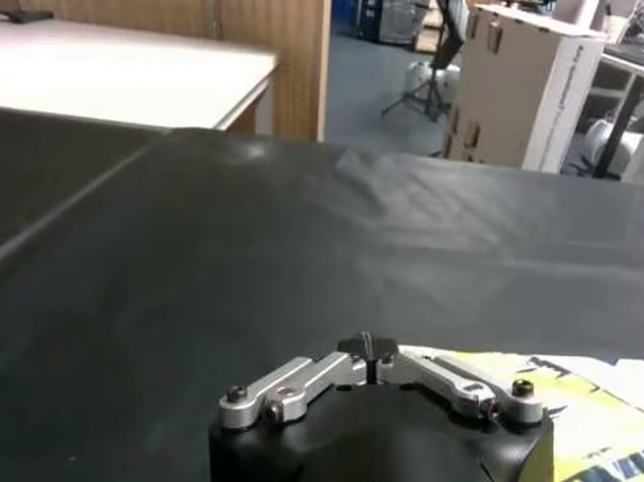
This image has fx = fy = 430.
<question>Please report the distance between the lens and the spot at pixel (x=337, y=49). (Unit: m)</question>
<answer>Around 5.213 m</answer>
<question>If you stretched a string from the printed cloth at (x=638, y=414) straight to the spot at pixel (x=198, y=269), how long would it be, in m?</question>
<answer>Around 0.278 m</answer>
<question>Distance from camera to the printed cloth at (x=638, y=414): does it exceed 0.5 m? (Y/N)</question>
<answer>N</answer>
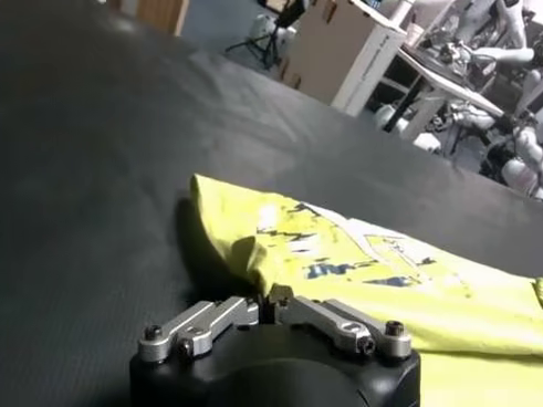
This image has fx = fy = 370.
<question>Please report the distance between the lens and the fabric at (x=392, y=277). (Unit: m)</question>
<answer>Around 0.291 m</answer>
<question>If you stretched a string from the fabric at (x=392, y=277) straight to the spot at pixel (x=122, y=148), how long would it be, in m?</question>
<answer>Around 0.235 m</answer>
<question>Distance from camera to the spot at pixel (x=61, y=351): does it exceed 0.3 m? (Y/N)</question>
<answer>N</answer>
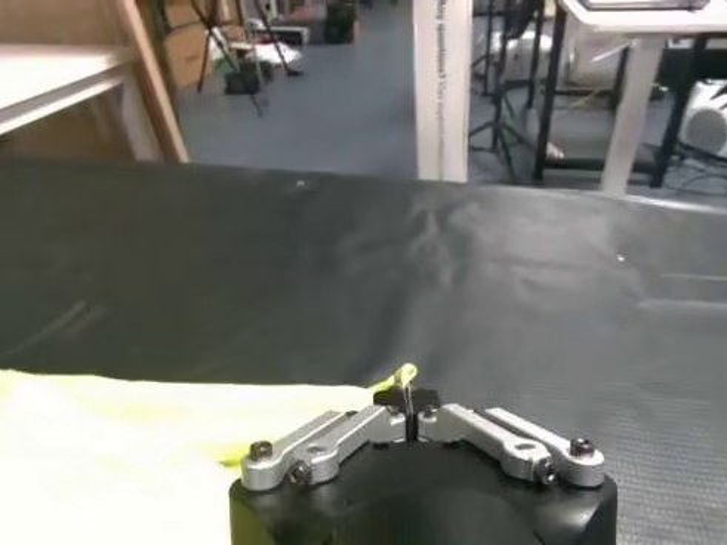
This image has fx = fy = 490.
<question>Please report the distance between the lens and the shirt at (x=68, y=443). (Unit: m)</question>
<answer>Around 0.239 m</answer>
<question>If you stretched a string from the spot at pixel (x=526, y=174) straight to the shirt at (x=68, y=443), how long would it be, in m?</question>
<answer>Around 2.178 m</answer>
<question>Distance from camera to the spot at pixel (x=449, y=211): does it exceed 0.27 m? (Y/N)</question>
<answer>Y</answer>
